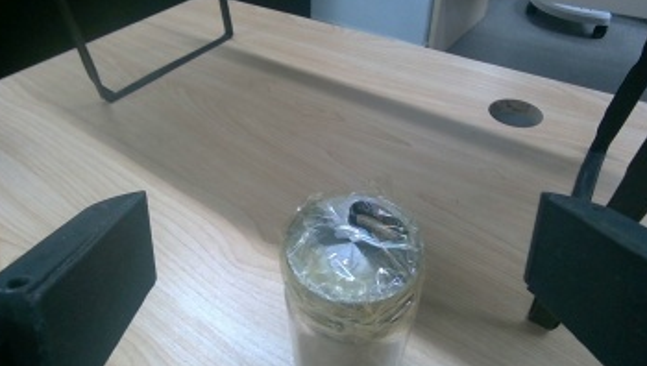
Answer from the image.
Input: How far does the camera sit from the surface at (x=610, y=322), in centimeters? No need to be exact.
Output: 8 cm.
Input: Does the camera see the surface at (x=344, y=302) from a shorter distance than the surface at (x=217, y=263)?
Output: Yes.
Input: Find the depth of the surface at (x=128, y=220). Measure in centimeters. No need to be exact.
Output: 8 cm.
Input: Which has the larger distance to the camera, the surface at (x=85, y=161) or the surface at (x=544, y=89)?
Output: The surface at (x=544, y=89).
